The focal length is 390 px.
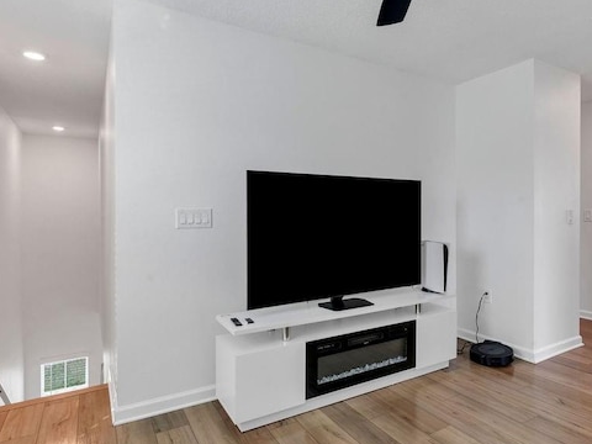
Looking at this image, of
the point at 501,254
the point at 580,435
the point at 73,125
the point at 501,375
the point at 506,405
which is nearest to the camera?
the point at 580,435

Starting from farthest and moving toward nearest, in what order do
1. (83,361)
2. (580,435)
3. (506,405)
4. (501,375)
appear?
(83,361)
(501,375)
(506,405)
(580,435)

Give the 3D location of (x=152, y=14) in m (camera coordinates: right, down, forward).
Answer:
(-0.83, -1.22, 2.41)

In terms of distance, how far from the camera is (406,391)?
2.54 meters

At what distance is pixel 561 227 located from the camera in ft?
10.4

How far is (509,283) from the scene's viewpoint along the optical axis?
3.17 m

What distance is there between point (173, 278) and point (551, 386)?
2.59 metres

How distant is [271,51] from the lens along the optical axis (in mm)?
2730

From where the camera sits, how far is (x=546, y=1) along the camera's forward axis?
2227 mm

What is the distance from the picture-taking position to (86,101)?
4385 mm

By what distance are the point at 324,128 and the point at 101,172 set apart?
10.3ft

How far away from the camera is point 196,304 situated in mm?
2478

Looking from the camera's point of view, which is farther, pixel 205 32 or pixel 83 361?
pixel 83 361

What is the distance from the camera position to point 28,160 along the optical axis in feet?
19.5

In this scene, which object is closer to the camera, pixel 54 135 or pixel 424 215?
pixel 424 215

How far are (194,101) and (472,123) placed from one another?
8.08ft

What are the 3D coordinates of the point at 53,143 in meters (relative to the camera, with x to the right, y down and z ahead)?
(-3.53, -1.14, 6.11)

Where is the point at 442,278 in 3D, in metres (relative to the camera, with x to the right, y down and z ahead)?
(1.13, 0.43, 2.92)

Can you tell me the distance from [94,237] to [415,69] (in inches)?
208

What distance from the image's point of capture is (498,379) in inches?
105

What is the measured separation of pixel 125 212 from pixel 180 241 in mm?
342

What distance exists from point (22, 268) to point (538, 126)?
6593 mm

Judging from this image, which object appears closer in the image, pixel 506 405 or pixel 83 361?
pixel 506 405
